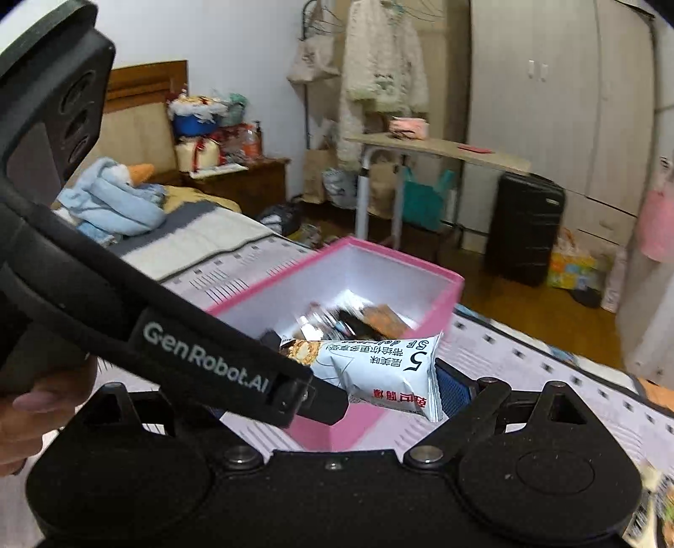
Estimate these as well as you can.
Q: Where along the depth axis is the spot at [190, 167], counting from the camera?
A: It's about 1.130 metres away.
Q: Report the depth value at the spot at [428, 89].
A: About 1.391 metres from the camera.
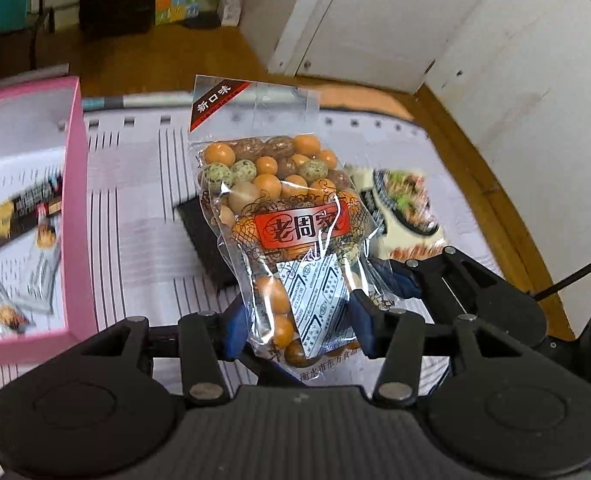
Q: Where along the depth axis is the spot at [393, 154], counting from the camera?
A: It's about 0.557 metres away.
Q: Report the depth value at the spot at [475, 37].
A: About 1.282 metres from the camera.
